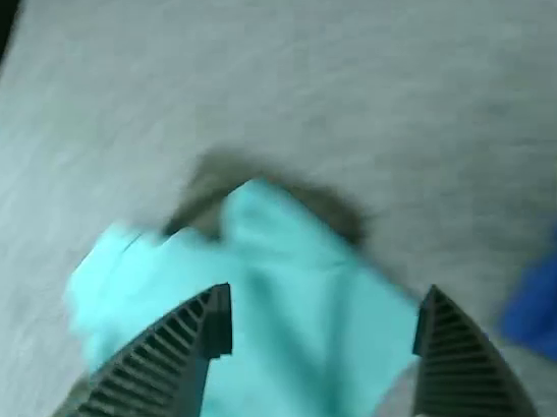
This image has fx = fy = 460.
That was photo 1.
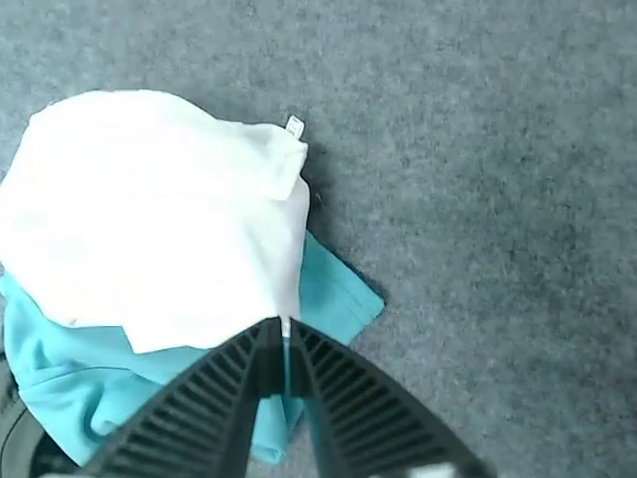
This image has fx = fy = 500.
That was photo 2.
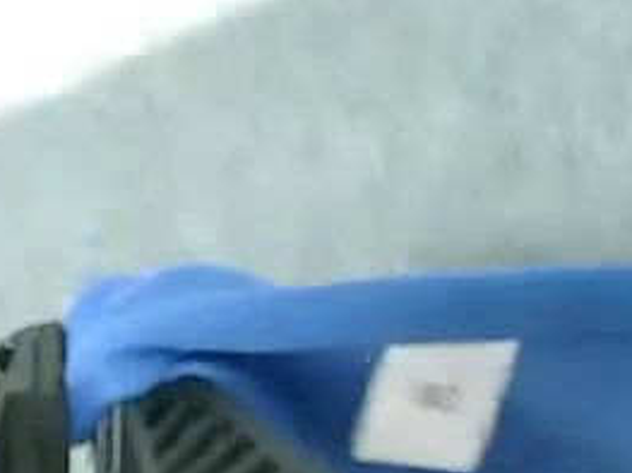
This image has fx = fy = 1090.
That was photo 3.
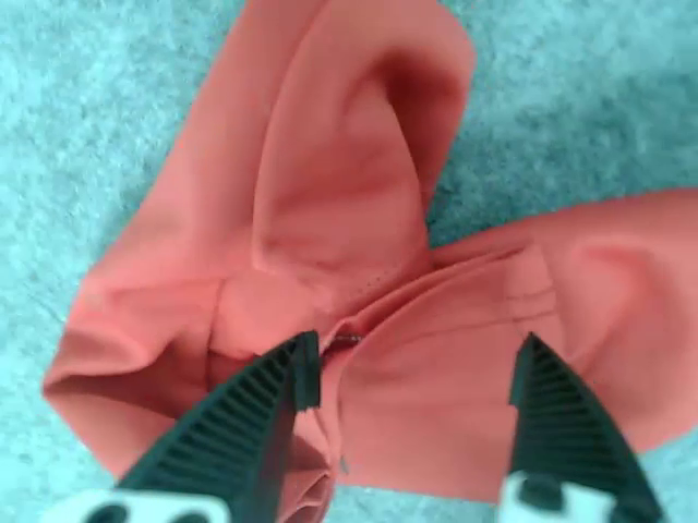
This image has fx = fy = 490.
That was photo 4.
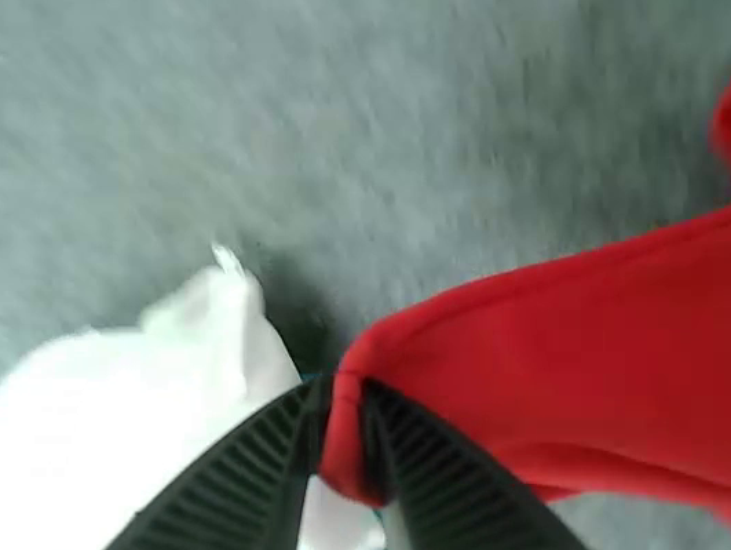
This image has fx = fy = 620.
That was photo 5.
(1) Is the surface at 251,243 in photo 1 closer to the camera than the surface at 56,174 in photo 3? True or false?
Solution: true
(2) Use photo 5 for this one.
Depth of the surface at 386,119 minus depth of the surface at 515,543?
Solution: 149 mm
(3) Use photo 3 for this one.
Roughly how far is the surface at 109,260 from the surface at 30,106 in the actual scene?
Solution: 79 mm
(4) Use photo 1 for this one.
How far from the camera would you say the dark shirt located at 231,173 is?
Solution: 330 mm
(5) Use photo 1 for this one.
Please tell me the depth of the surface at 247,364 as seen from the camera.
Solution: 298 mm
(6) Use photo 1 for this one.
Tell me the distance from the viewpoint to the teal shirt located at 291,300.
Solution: 302 mm
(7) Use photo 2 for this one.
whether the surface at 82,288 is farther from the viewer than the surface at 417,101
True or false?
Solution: false
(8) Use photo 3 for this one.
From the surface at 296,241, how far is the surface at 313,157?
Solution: 36 mm
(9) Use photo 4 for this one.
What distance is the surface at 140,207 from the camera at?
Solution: 167 mm
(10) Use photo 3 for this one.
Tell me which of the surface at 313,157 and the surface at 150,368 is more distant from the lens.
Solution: the surface at 313,157
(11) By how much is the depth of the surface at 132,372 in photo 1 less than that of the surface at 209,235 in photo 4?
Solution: 64 mm
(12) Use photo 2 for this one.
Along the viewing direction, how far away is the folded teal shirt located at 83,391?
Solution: 239 mm
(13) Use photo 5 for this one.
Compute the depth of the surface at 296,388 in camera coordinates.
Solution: 127 mm
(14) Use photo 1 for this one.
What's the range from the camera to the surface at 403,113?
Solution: 323 mm
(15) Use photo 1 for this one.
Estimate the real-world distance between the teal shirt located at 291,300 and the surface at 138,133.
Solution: 170 mm
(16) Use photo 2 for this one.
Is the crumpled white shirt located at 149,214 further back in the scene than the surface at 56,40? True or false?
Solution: false
